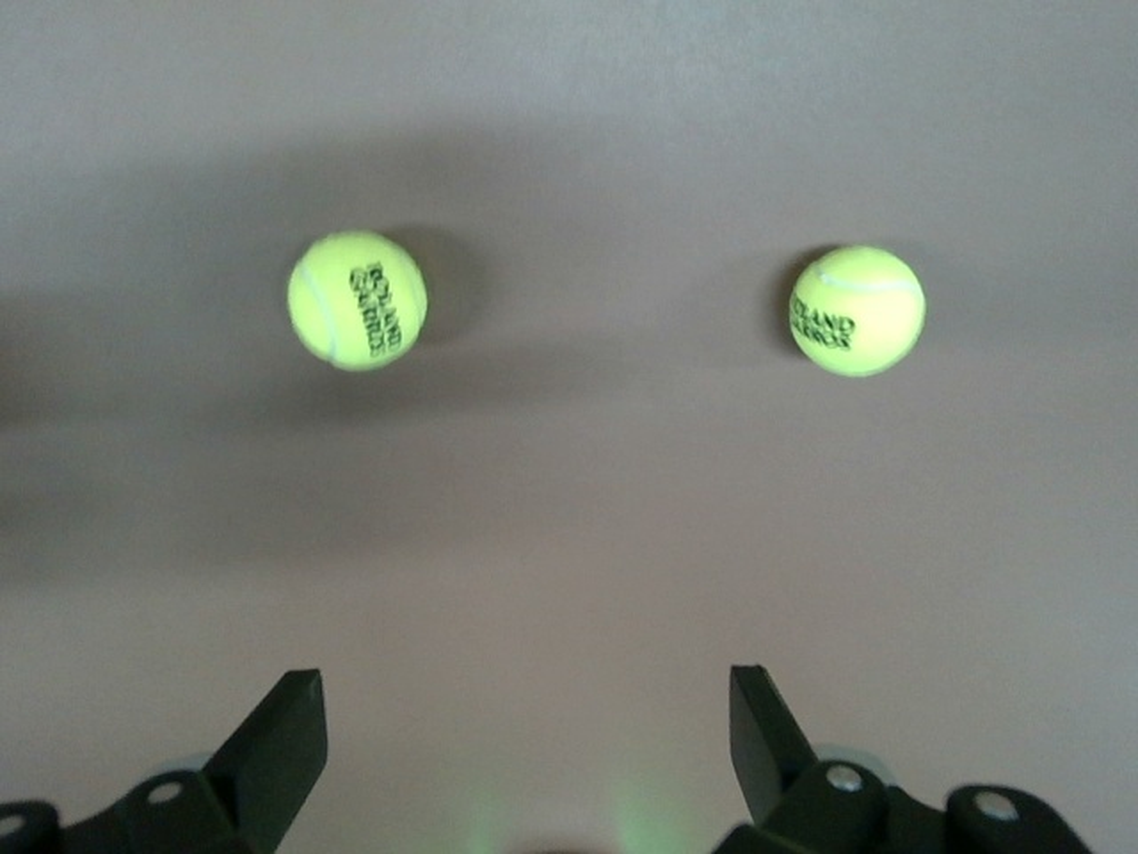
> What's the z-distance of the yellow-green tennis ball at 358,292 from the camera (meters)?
About 0.335 meters.
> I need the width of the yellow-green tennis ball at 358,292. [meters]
About 0.068 meters.
